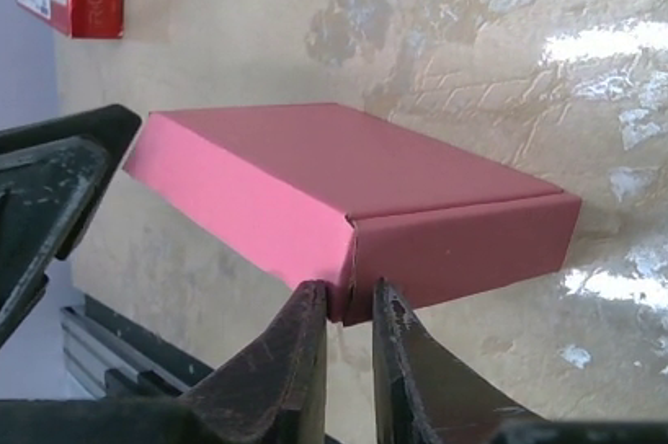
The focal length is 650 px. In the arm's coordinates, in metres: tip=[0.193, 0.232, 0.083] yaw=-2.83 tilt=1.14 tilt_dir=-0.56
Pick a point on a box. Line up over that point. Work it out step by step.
Box: pixel (347, 199)
Going straight down, the gripper lands at: (456, 279)
Offset right in the image ≈ -0.005 m
Offset up in the image ≈ 0.021 m
Image right, in the arm's axes = (cos(yaw), sin(yaw)) = (cos(-2.83), sin(-2.83)) = (-0.952, -0.307)
Image up, in the arm's axes = (-sin(yaw), cos(yaw)) = (0.307, -0.952)
Move = offset right × image right + offset up × image up = -0.005 × (-0.952, -0.307) + 0.021 × (0.307, -0.952) = (0.011, -0.018) m
Target = tip + move = (0.193, 0.232) + (0.011, -0.018) = (0.204, 0.214) m
Distance to move = √(0.011² + (-0.018)²) = 0.021 m
Already lined up (within 0.02 m)? 0.021 ≥ 0.02, so no
